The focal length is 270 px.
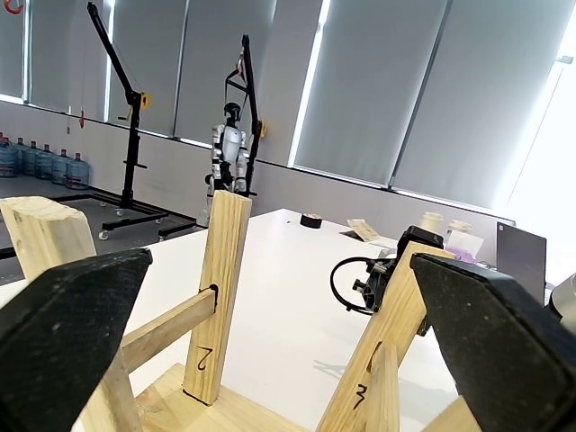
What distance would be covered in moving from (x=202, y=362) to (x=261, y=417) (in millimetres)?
83

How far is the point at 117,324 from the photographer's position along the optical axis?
0.260ft

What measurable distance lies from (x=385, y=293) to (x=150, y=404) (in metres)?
0.247

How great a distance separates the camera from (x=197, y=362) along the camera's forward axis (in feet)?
0.895

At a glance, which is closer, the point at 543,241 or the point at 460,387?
the point at 460,387

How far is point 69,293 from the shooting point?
5.9 cm

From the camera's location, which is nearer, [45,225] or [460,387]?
[460,387]

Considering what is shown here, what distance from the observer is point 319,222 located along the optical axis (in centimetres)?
121.8

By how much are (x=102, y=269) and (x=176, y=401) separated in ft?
0.866

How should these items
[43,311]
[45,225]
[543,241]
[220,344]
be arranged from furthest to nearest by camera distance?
[543,241]
[220,344]
[45,225]
[43,311]

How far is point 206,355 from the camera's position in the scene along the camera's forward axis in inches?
10.61

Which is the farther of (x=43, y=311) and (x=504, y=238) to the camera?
(x=504, y=238)

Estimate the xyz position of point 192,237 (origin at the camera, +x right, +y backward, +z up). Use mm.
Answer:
(-278, -791, -3)

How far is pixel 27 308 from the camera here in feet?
0.166

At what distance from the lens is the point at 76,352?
0.061 metres

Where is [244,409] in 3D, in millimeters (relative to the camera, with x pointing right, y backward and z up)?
(-45, -282, -178)

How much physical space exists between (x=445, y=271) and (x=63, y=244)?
0.128 meters

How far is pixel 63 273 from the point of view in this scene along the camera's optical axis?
0.063 m

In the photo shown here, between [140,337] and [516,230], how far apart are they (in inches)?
44.89

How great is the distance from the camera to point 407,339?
227mm

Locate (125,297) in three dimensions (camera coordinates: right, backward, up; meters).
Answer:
(-0.049, -0.083, -0.018)

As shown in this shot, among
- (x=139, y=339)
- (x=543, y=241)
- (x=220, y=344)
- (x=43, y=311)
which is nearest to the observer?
(x=43, y=311)
